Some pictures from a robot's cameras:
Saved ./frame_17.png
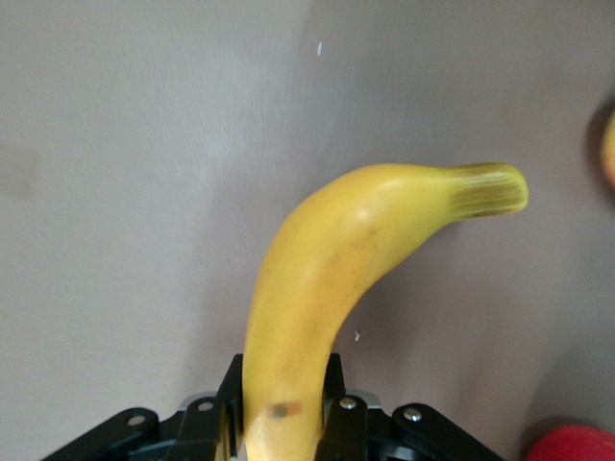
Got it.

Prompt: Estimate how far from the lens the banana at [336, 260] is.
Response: 0.119 m.

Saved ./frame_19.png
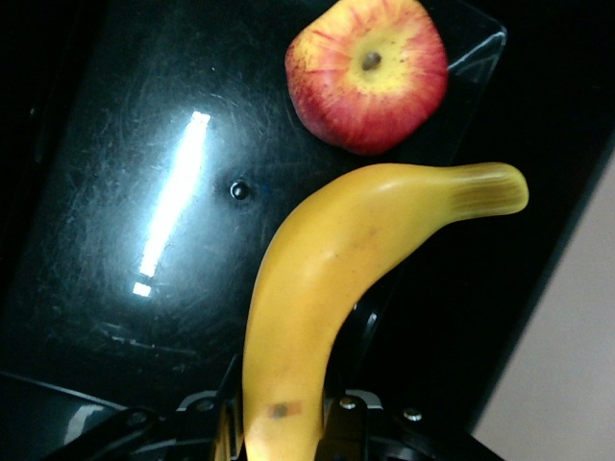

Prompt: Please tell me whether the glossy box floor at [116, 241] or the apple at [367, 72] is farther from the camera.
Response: The glossy box floor.

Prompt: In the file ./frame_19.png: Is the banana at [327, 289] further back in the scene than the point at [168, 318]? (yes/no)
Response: No.

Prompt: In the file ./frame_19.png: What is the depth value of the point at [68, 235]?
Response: 0.209 m.

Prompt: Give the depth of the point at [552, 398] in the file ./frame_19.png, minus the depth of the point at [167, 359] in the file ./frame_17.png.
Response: 0.073 m.

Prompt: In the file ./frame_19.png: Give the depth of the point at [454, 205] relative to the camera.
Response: 0.131 m.

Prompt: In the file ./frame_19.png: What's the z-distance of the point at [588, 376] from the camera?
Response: 0.265 m.

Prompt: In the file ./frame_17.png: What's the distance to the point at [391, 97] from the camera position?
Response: 0.185 m.

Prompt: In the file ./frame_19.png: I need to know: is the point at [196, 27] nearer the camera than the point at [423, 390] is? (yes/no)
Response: No.

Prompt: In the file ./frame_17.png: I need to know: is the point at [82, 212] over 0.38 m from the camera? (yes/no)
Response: No.

